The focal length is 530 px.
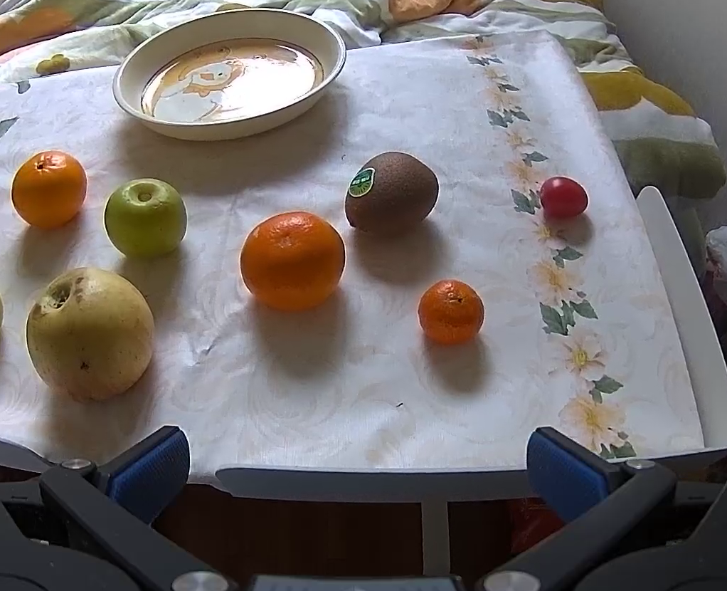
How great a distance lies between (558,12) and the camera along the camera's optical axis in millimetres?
875

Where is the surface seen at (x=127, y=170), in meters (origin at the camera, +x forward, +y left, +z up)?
(0.357, 0.173, 0.093)

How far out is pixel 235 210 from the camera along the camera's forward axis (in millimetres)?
334

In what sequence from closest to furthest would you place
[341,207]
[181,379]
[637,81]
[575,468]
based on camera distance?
[575,468] < [181,379] < [341,207] < [637,81]

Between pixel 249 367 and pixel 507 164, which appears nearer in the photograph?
pixel 249 367

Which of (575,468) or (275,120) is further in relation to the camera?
(275,120)

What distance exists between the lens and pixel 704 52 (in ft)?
2.505

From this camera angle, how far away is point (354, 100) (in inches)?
16.02

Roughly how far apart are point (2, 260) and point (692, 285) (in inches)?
17.63

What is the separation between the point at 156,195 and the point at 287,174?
0.099m

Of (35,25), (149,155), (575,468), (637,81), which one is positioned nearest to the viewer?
(575,468)

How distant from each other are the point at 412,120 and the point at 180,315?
0.229 m

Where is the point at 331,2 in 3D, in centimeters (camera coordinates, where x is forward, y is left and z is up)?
(75.8, 4.9, 47.0)

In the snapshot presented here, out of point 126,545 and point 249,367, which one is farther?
point 249,367

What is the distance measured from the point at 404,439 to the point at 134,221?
18.9 cm

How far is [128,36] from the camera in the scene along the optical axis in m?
0.748

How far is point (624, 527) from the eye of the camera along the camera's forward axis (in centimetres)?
6.7

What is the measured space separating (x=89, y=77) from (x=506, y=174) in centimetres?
39.7

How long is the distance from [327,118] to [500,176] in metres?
0.138

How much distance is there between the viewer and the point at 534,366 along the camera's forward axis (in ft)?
0.905

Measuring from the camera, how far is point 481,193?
1.152 ft

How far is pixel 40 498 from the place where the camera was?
75 mm

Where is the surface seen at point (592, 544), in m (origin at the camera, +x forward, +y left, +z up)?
(0.064, -0.032, -0.035)
